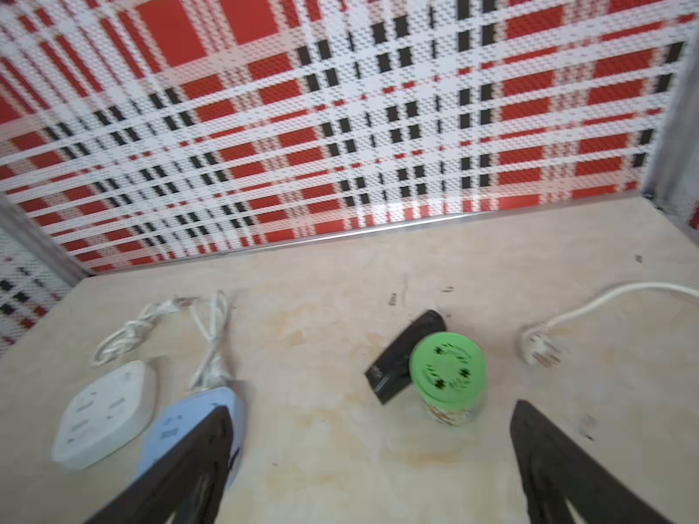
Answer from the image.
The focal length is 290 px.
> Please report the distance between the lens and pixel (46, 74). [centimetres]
47.8 cm
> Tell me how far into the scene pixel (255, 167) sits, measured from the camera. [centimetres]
55.2 cm
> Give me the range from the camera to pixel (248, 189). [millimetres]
584 mm
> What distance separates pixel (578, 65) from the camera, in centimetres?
37.1 cm
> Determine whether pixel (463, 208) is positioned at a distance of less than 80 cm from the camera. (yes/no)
Yes
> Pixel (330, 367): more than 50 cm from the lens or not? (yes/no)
No
